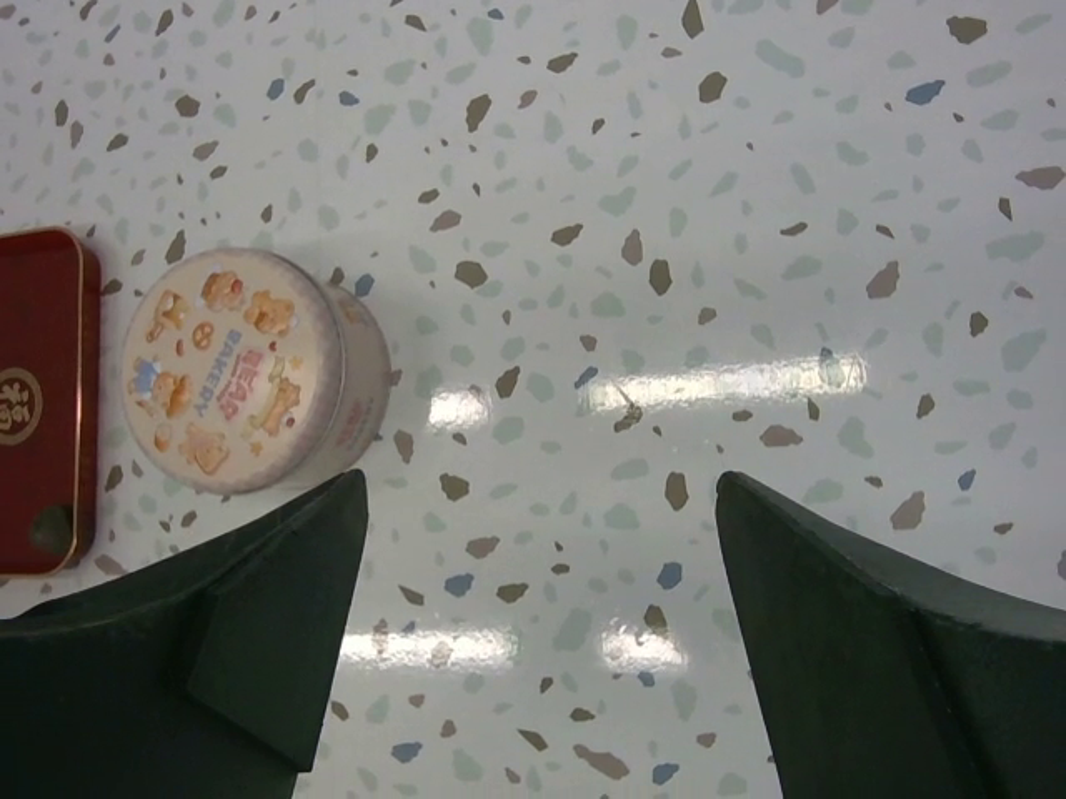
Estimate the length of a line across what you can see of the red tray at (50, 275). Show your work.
Physical span: about 23.8 cm
Opposite edges: (49, 228), (49, 573)
Span in the image = 573 - 228 = 345 px
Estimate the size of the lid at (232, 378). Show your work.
Physical span: about 13.0 cm
Opposite edges: (232, 248), (232, 491)
Span in the image = 491 - 248 = 243 px
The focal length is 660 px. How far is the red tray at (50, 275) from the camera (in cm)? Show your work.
Distance from the camera = focal length * physical span / span in the image = 660 * 23.8 / 345 = 45.5 cm
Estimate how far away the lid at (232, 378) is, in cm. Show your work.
Distance from the camera = focal length * physical span / span in the image = 660 * 13.0 / 243 = 35.3 cm
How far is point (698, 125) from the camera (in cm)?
36.9
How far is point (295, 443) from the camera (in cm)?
33.6
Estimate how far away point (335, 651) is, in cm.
12.7
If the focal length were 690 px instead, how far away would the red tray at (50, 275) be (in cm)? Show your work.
Distance from the camera = focal length * physical span / span in the image = 690 * 23.8 / 345 = 47.6 cm
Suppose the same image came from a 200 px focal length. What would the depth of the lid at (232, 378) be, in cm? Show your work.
Distance from the camera = focal length * physical span / span in the image = 200 * 13.0 / 243 = 10.7 cm
